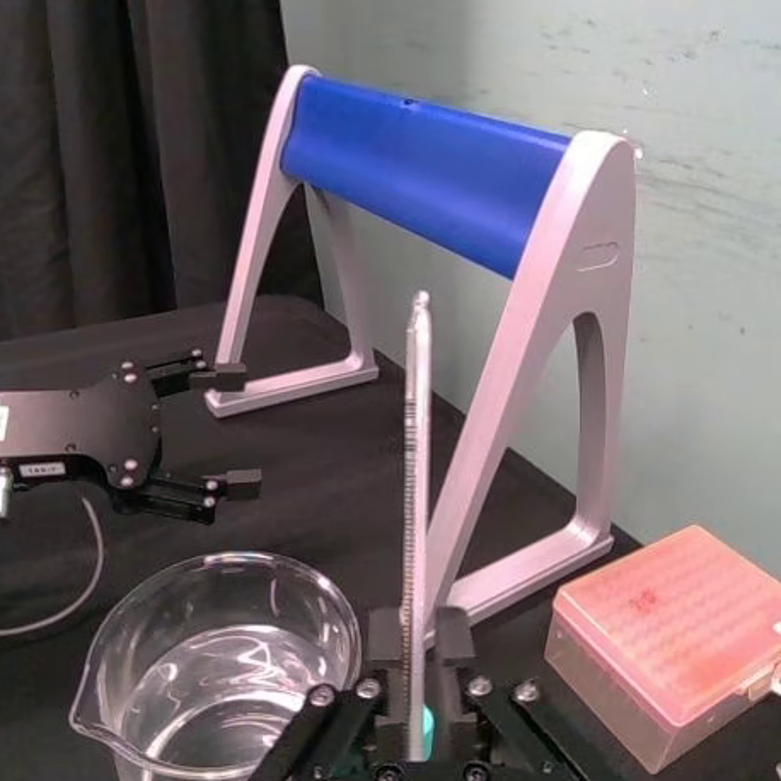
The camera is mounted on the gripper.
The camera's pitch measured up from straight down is 60 degrees.
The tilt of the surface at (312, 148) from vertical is 13 degrees.
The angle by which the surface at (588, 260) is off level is 90 degrees.
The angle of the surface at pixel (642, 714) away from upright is 3 degrees.
